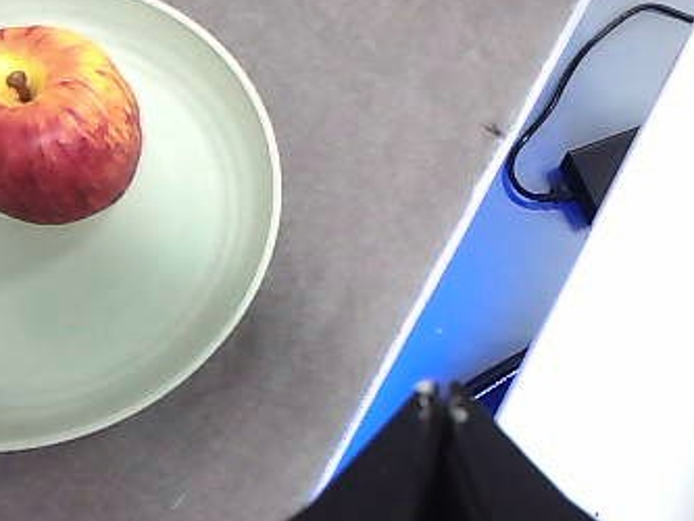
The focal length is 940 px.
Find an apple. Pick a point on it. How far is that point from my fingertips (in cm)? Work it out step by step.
Where the fingertips would meet: pixel (448, 451), depth ≈ 12.3 cm
Apple: pixel (34, 113), depth ≈ 33.9 cm
Forward = object depth - fingertip depth = 33.9 - 12.3 = 21.6 cm
Right of the fingertips ≈ -14.6 cm
Down from the fingertips ≈ -6.9 cm
Distance = √(forward² + right² + down²) = √(21.6² + (-14.6)² + (-6.9)²) = 27.0 cm
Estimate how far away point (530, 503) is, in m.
0.094
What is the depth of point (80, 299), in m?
0.388
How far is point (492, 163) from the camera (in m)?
0.429
